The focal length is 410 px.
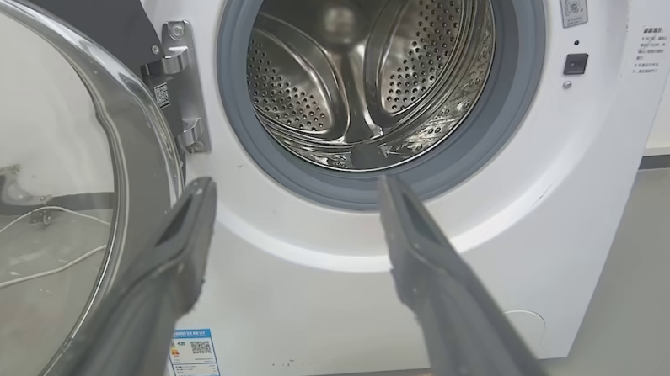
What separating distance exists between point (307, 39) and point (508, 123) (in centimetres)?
43.7

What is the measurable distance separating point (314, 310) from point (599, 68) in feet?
1.467

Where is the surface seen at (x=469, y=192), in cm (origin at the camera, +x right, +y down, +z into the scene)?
(16.3, 0.5, 51.7)

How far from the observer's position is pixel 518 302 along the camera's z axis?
1.961 feet

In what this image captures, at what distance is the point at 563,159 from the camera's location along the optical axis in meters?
0.495

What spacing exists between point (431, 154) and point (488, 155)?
0.069 meters

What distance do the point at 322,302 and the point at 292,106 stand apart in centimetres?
42.0

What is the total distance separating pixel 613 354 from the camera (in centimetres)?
71.2

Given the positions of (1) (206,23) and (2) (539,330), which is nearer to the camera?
(1) (206,23)

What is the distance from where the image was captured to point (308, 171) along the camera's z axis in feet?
1.633

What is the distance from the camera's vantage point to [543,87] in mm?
459

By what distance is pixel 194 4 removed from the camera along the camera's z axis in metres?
0.384

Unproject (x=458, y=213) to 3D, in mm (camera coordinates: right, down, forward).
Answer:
(152, 31, 529)

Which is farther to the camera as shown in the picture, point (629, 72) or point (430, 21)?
point (430, 21)

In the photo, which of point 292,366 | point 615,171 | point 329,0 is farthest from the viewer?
point 329,0

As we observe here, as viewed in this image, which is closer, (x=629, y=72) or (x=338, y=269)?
(x=629, y=72)

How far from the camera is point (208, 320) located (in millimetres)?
563

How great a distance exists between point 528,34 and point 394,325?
1.341 ft

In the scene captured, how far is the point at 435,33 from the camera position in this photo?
2.597 ft

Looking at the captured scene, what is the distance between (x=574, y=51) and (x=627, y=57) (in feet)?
0.163

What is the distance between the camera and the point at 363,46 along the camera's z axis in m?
0.795

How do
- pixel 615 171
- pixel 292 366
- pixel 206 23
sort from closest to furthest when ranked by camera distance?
1. pixel 206 23
2. pixel 615 171
3. pixel 292 366

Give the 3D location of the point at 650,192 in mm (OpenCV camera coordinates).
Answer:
(840, 11, 1138)
